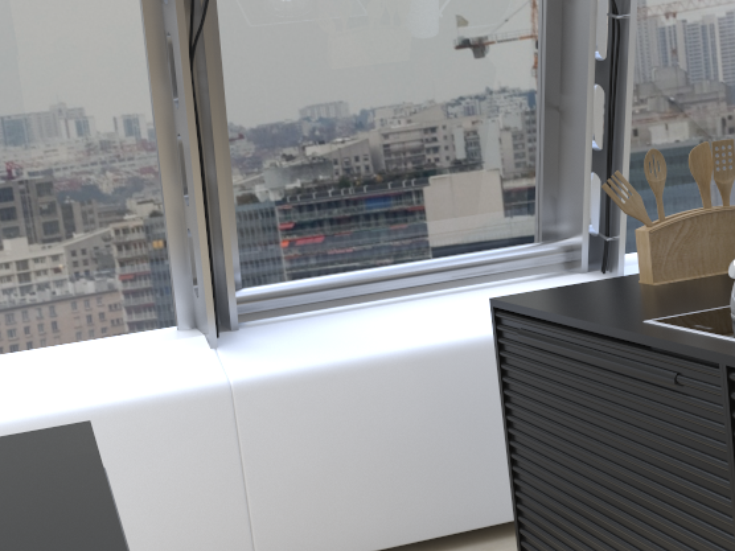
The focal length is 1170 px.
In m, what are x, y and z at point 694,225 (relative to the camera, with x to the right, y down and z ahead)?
(0.73, -0.11, 2.64)

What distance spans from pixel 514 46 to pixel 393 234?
28.4 inches

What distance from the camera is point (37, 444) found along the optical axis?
70.1 inches

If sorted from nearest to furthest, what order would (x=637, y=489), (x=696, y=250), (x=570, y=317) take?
1. (x=637, y=489)
2. (x=570, y=317)
3. (x=696, y=250)

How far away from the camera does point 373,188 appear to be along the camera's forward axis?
12.5 ft

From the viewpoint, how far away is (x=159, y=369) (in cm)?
338

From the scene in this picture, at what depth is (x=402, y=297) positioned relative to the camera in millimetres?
3867

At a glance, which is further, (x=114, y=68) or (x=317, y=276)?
(x=317, y=276)

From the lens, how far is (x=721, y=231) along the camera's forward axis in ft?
8.73

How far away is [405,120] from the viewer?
376cm

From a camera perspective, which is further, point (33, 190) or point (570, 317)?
point (33, 190)

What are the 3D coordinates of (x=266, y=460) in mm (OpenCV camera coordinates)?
(-290, 531, 3350)

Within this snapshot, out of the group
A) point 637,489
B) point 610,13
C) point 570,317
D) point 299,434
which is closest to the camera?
point 637,489

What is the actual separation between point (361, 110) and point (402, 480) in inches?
45.7

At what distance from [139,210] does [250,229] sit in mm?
358

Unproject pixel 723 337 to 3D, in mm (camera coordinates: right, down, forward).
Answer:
(587, 103, 1940)

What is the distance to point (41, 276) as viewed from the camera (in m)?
3.58

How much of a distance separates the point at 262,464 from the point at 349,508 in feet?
0.98

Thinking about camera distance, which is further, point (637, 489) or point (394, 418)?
point (394, 418)

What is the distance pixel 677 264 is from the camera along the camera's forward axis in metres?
2.64

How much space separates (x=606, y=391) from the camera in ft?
7.35

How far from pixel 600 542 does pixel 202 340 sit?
5.14ft

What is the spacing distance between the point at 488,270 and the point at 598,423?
1602 millimetres
